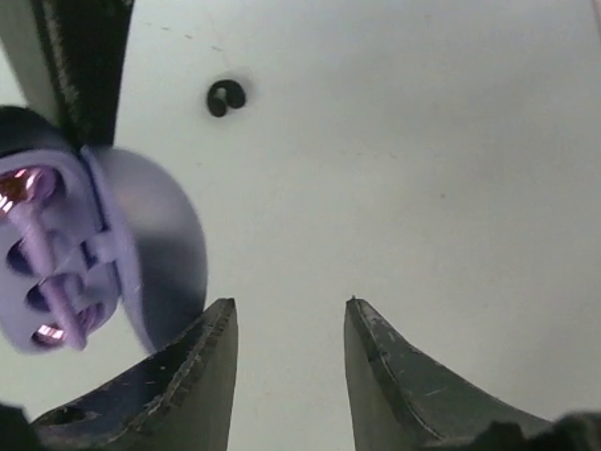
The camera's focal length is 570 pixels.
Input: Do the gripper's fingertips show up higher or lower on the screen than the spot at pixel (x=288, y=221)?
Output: lower
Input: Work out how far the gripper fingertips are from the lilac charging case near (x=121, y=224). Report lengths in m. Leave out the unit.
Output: 0.057
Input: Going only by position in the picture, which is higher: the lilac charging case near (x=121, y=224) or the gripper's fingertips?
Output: the lilac charging case near (x=121, y=224)
